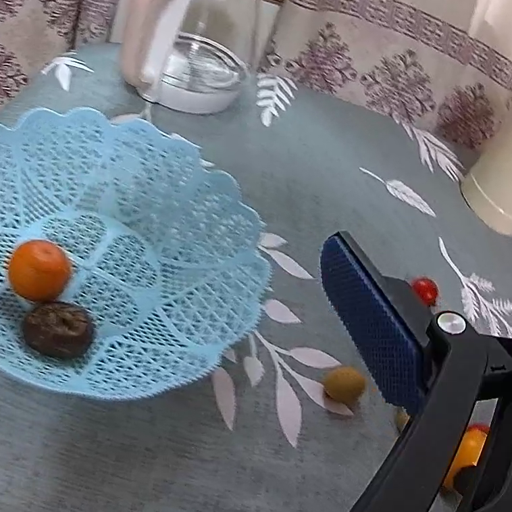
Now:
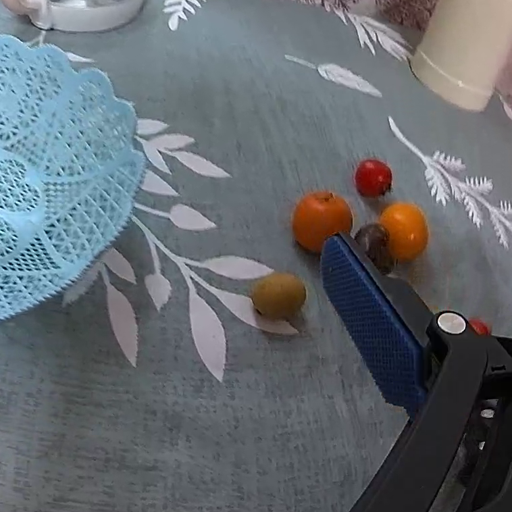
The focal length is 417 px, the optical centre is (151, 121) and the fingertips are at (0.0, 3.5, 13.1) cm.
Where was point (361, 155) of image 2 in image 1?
[416, 272]
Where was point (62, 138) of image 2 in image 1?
[182, 225]
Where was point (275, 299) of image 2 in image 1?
[343, 389]
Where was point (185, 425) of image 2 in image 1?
[266, 479]
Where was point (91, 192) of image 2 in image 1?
[209, 282]
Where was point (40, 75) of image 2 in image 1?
[169, 164]
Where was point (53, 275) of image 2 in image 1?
[180, 352]
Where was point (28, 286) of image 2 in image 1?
[156, 359]
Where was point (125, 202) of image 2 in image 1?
[252, 301]
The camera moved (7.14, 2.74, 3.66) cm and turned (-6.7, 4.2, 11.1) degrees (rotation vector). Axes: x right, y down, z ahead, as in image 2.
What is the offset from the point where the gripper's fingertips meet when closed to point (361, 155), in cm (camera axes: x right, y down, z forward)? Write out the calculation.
Match in image 1: (416, 272)
Lens distortion: too large to triangulate
Depth ≈ 31.8 cm
Right of the camera ≈ 17.7 cm
Down from the camera ≈ 2.8 cm
From the fingertips = (right, down, depth) - fingertips = (17.7, 2.8, 31.8) - (0.0, 3.5, 13.1) = (17.7, -0.7, 18.7) cm
Would the fingertips close on that exact spot? no
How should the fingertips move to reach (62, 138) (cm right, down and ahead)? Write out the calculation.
Match in image 1: (182, 225)
Lens distortion: small
Corrected for the turn = (182, 225) rotated by (6.7, -4.2, -11.1) degrees = (165, 170)
Parallax in x = 165 - 62 = 103 px
Pixels from centre = 165 - 151 = 14 px
Depth = (focal length × move right - pixels from centre × move ahead) / parallax = (417 × 7.14 - 14 × 3.66) / 103 = (2977.38 - 51.24) / 103 = 2926.14 / 103 = 28.4 cm
Right of the camera = (x - centre x) × depth / focal length = (62 - 151) × 28.4 / 417 = -6.1 cm
Down from the camera = (y - centre y) × depth / focal length = (138 - 121) × 28.4 / 417 = 1.2 cm
From the fingertips = (right, down, depth) - fingertips = (-6.1, 1.2, 28.4) - (0.0, 3.5, 13.1) = (-6.1, -2.3, 15.3) cm
Would the fingertips close on that exact spot? no
